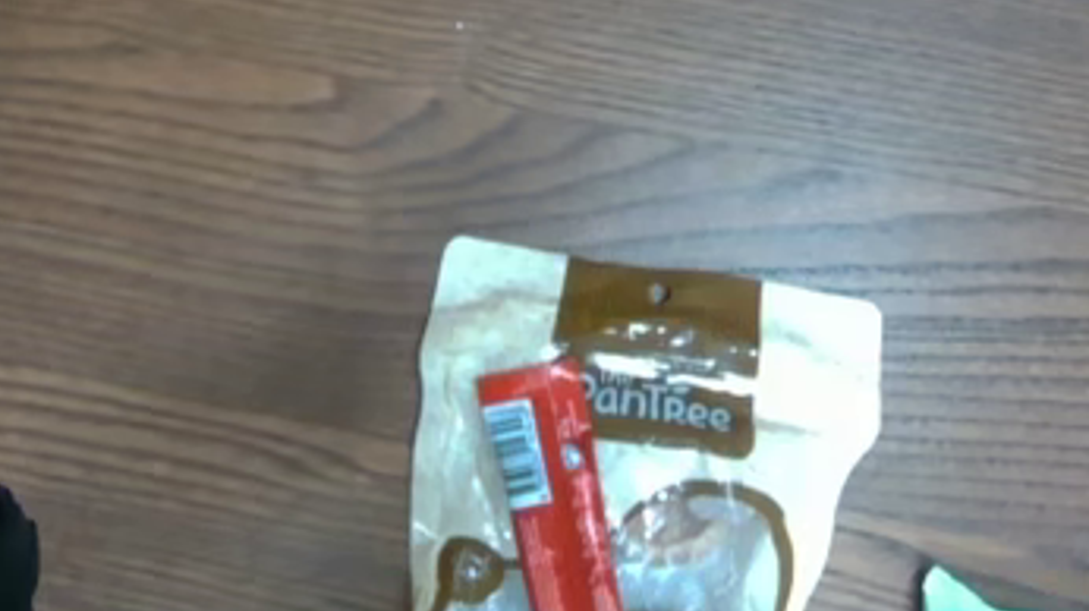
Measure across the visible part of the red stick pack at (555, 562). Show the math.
Real span ≈ 2.6 cm
Endpoints: (525, 569), (608, 551)
Span in the image = √((608 - 525)² + (569 - 551)²) = 85 px
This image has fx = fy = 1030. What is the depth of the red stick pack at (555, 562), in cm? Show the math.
Depth = focal length · real span / span in the image = 1030 · 2.6 / 85 = 31.5 cm
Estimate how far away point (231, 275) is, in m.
0.362
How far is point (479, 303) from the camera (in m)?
0.356
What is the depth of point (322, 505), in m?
0.349
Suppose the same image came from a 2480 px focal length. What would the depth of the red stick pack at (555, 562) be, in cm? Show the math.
Depth = focal length · real span / span in the image = 2480 · 2.6 / 85 = 75.9 cm
